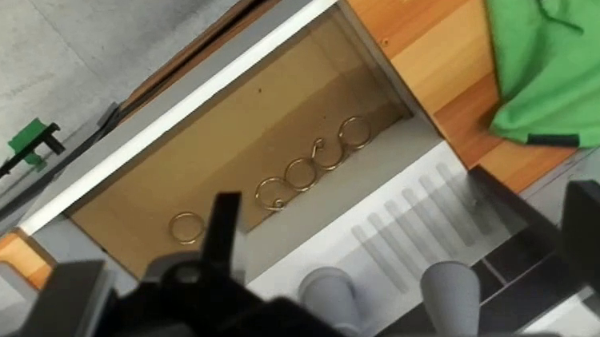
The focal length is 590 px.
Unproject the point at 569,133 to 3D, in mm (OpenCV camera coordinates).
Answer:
(232, -30, 500)

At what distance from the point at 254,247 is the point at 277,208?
5.3cm

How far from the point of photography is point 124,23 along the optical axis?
96.8 centimetres

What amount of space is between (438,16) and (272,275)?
26.0 centimetres

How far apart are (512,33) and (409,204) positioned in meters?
0.167

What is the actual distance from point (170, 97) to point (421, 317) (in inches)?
11.79

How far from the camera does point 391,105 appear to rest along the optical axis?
1.912 feet

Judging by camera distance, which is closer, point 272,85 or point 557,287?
point 557,287

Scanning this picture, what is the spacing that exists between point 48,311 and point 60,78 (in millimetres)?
973

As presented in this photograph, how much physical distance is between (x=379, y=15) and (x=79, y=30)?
0.682 metres

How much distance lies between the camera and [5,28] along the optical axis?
3.131ft

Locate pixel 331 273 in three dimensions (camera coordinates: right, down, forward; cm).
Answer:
(2.8, 9.2, 51.6)

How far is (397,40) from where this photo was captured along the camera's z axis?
17.81 inches

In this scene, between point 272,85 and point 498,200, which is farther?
point 272,85

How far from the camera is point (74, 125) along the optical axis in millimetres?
1011

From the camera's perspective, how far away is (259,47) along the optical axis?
46.7 cm

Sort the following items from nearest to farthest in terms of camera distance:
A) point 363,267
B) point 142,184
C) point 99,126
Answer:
1. point 363,267
2. point 142,184
3. point 99,126

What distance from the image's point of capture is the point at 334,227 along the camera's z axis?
512 millimetres

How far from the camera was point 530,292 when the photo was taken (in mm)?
467

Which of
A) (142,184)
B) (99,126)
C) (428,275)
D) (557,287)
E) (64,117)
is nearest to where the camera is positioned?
(428,275)

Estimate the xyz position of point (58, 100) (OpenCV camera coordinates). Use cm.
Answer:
(-40.9, -11.6, 99.7)

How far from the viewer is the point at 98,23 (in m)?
0.965
